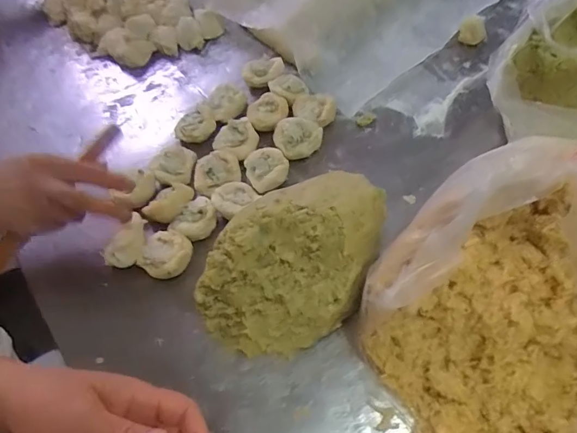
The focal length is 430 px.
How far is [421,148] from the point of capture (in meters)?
0.512

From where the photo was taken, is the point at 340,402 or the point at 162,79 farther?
the point at 162,79

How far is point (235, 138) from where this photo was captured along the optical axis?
511 mm

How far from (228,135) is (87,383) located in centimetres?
31.5

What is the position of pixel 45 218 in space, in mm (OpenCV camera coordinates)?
(-223, 2, 395)

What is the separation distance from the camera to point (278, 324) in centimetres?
39.2

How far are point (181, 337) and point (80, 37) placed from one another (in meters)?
0.548

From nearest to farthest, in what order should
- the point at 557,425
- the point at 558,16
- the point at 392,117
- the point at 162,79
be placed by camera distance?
the point at 557,425
the point at 558,16
the point at 392,117
the point at 162,79

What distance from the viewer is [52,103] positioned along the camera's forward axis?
61.0cm

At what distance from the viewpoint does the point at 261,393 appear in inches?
15.01

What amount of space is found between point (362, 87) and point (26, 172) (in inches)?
16.76

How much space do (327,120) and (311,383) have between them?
301mm

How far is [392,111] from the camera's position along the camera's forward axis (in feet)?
1.755

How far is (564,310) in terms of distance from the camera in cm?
32.7

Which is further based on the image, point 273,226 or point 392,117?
point 392,117

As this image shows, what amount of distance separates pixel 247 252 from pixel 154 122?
11.32 inches

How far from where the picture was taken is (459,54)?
58.7cm

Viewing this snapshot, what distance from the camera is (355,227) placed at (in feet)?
1.227

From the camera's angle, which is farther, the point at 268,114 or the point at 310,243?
the point at 268,114

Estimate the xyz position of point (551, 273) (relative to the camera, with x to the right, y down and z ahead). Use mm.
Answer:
(202, 44, 332)

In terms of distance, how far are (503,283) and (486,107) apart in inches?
11.05

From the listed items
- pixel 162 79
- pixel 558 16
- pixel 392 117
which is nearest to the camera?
pixel 558 16

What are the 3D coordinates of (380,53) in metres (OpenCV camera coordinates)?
(0.129, -0.229, 0.605)
